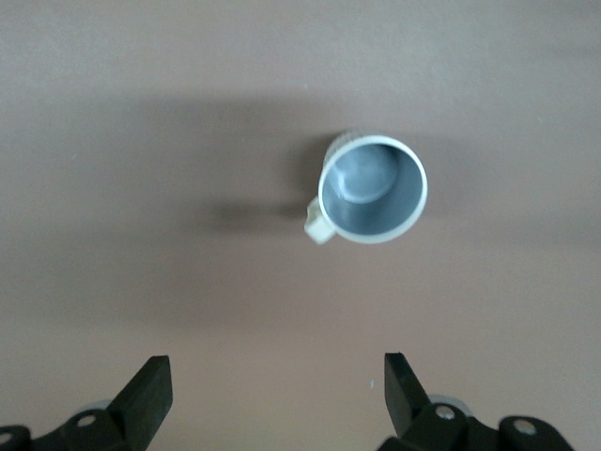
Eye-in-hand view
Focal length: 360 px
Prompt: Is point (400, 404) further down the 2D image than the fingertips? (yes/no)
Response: Yes.

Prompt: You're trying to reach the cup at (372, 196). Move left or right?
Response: Right.

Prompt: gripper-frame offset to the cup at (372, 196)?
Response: 0.082m to the right, then 0.066m up, then 0.210m forward.

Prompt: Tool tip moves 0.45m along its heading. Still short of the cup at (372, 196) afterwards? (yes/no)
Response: No.

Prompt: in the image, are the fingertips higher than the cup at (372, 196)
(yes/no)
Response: No.

